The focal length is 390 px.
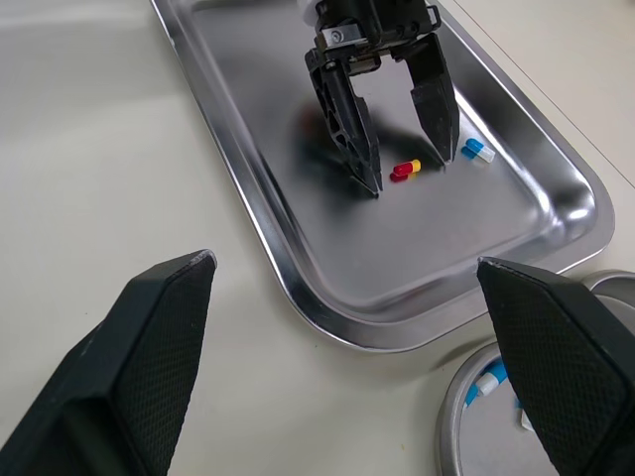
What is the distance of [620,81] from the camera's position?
13.53 inches

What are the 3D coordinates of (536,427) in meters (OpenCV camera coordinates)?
(0.044, 0.038, 0.076)

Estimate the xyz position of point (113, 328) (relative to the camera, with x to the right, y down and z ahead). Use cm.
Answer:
(-3.3, 1.4, 6.3)

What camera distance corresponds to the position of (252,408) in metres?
0.159

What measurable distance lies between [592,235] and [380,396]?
0.492 ft

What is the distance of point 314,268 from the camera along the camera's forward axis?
0.195 metres

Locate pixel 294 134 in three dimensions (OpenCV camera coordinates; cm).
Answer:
(-1.4, -6.5, 23.6)

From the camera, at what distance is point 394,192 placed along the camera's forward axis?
9.04 inches

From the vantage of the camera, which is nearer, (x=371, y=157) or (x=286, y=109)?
(x=371, y=157)

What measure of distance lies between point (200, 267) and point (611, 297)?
0.228 m

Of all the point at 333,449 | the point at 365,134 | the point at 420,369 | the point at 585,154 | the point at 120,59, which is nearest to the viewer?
the point at 333,449

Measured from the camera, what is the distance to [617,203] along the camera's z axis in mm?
263

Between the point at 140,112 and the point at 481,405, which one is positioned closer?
the point at 481,405

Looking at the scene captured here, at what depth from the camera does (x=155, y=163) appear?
20.7 cm

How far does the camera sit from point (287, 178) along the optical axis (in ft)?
0.720

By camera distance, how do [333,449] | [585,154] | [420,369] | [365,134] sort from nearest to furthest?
1. [333,449]
2. [420,369]
3. [365,134]
4. [585,154]

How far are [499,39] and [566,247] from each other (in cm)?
23.0

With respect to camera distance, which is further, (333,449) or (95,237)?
(95,237)

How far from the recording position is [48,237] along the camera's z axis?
177 mm

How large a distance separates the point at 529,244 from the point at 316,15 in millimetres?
180

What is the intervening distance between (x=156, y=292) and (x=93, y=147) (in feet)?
0.567

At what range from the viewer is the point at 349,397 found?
6.60 inches

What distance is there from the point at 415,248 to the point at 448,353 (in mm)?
58
